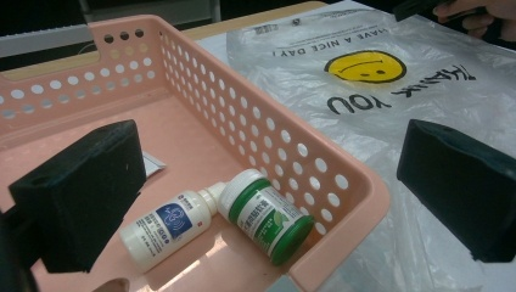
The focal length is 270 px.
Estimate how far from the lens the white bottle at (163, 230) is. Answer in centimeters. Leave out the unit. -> 16.2
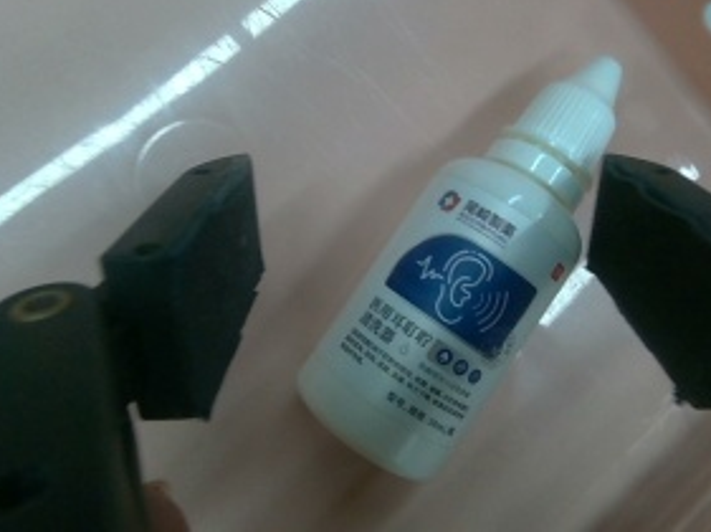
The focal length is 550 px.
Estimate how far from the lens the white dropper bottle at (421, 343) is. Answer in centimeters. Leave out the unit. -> 8.8
